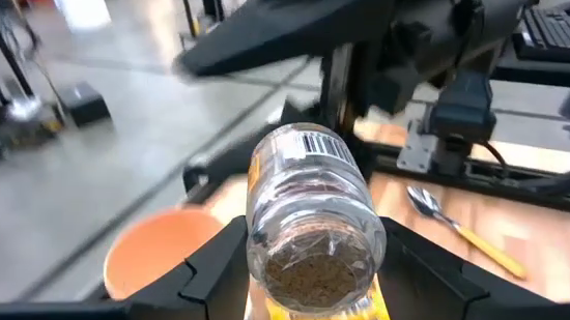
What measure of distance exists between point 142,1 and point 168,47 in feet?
4.988

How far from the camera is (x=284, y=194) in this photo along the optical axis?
0.092m

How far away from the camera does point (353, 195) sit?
0.092 m

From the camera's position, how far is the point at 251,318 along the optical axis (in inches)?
11.61

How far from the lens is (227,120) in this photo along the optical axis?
282.1cm

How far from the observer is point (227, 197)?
58.1cm

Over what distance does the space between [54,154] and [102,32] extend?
130.13 inches

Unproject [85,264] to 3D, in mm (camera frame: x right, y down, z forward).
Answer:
(-1018, 534, 1675)

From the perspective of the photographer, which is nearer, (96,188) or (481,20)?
(481,20)

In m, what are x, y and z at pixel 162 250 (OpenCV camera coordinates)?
(-0.165, 0.121, 0.444)

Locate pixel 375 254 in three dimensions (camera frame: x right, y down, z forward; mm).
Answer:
(24, 25, 88)

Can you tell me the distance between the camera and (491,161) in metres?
0.594

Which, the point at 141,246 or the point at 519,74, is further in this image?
the point at 519,74

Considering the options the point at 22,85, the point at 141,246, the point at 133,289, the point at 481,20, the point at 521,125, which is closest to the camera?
the point at 481,20

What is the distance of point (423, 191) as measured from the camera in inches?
21.21

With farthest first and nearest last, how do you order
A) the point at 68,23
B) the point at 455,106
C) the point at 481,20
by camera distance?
the point at 68,23
the point at 455,106
the point at 481,20

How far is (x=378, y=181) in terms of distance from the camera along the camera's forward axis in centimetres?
59.0

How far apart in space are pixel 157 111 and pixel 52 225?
141.2 cm

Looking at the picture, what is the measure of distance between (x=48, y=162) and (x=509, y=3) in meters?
2.959

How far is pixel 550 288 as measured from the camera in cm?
39.9

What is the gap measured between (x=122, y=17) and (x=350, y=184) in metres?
6.145

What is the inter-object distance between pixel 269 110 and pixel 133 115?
123.2 cm

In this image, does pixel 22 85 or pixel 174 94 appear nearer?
pixel 22 85
